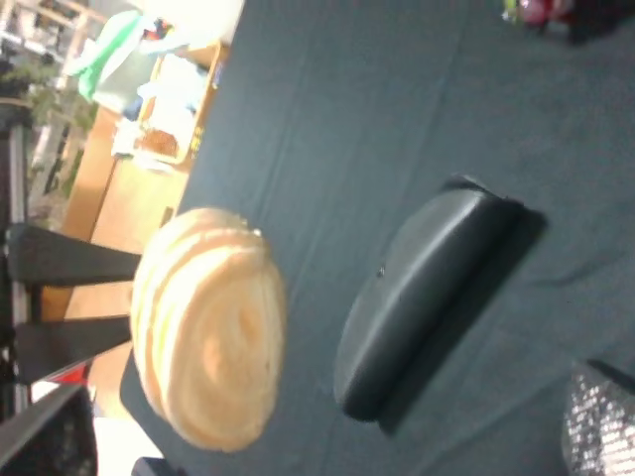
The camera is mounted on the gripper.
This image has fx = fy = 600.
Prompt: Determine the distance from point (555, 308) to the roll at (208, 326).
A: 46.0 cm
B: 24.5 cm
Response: B

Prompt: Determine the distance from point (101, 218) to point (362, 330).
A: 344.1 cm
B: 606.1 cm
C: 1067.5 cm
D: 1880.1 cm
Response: A

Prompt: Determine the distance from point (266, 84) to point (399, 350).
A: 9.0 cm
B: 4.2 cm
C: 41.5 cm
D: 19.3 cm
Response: C

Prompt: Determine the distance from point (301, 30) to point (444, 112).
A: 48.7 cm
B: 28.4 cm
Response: B

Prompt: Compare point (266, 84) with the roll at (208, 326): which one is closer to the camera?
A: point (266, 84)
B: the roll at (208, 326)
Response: B

